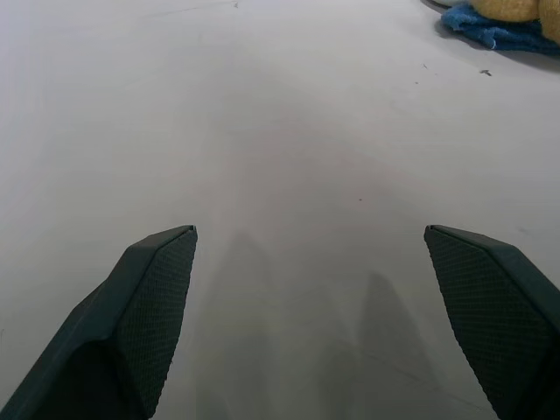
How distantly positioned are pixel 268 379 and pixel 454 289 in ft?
0.184

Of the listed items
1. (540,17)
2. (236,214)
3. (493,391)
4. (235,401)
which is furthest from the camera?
(540,17)

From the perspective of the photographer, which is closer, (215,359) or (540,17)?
(215,359)

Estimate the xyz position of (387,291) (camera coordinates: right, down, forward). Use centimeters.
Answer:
(3.5, 2.7, 11.7)

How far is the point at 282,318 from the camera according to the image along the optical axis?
11.1 centimetres

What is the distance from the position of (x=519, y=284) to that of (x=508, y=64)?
0.798 ft

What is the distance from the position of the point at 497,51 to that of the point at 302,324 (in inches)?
10.49

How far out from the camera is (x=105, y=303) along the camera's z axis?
0.061m

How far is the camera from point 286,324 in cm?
10.9

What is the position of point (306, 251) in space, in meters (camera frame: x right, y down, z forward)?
(0.008, 0.015, 0.129)

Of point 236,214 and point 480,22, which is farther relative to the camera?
point 480,22

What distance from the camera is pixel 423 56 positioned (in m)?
0.251

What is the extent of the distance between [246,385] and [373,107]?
0.165 meters

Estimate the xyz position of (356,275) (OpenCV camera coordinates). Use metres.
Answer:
(0.025, 0.022, 0.122)

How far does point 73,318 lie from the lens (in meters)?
0.060

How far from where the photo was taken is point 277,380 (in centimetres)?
9.8

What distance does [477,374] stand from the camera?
0.250 ft

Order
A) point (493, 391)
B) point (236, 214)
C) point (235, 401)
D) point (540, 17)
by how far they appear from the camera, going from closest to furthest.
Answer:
point (493, 391)
point (235, 401)
point (236, 214)
point (540, 17)

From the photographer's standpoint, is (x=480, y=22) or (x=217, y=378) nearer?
(x=217, y=378)

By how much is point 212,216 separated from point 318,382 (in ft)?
0.246

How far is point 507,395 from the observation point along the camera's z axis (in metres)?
0.066

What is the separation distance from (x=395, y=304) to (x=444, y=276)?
0.030m

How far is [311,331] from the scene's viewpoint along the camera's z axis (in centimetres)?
10.8
